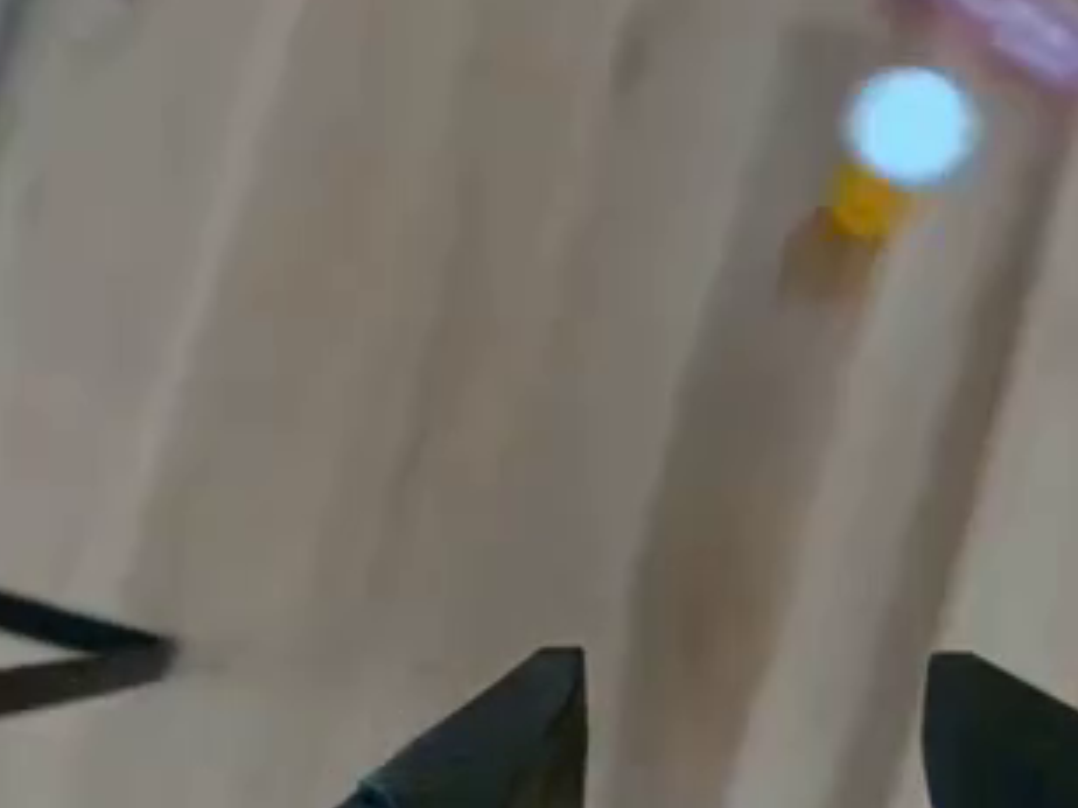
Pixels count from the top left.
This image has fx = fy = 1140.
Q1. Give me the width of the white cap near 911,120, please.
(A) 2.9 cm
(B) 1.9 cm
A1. (A)

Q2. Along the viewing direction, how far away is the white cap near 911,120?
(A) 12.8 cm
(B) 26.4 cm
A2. (B)

